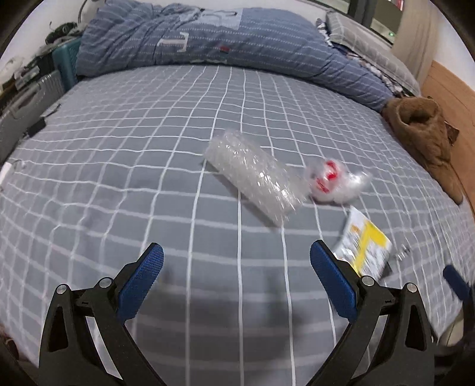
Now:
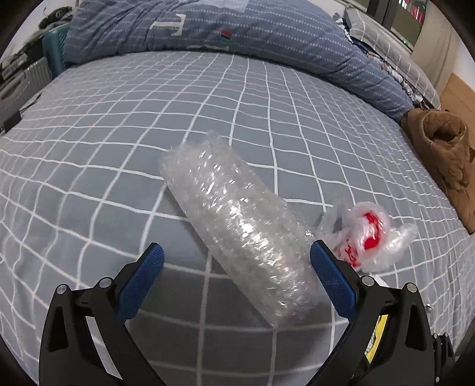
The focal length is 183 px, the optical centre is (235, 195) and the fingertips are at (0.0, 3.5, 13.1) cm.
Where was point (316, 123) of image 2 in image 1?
[301, 119]
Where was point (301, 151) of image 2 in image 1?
[289, 138]
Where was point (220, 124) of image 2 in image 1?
[233, 123]
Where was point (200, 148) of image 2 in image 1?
[224, 137]
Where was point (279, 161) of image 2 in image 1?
[275, 144]
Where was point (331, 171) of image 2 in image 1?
[311, 149]
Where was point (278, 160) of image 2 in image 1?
[274, 144]
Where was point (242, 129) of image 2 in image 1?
[248, 125]
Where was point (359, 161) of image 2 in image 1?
[333, 143]
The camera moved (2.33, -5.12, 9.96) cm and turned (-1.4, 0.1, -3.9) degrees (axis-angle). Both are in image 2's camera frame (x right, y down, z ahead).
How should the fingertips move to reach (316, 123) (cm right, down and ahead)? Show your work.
Same point in image 1: (301, 119)
Lens distortion: too large to triangulate
Estimated depth ≈ 27.6 cm
Right of the camera ≈ 13.9 cm
Down from the camera ≈ -12.5 cm
From the fingertips = (right, down, depth) - fingertips = (13.9, -12.5, 27.6) - (0.0, 3.5, 13.1) = (13.9, -16.0, 14.5) cm
Between the fingers? no
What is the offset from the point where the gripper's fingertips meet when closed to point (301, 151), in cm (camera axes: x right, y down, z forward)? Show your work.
Same point in image 1: (289, 138)
Lens distortion: too large to triangulate
Estimated depth ≈ 21.4 cm
Right of the camera ≈ 8.2 cm
Down from the camera ≈ -5.5 cm
From the fingertips = (right, down, depth) - fingertips = (8.2, -5.5, 21.4) - (0.0, 3.5, 13.1) = (8.2, -9.0, 8.3) cm
Between the fingers? no
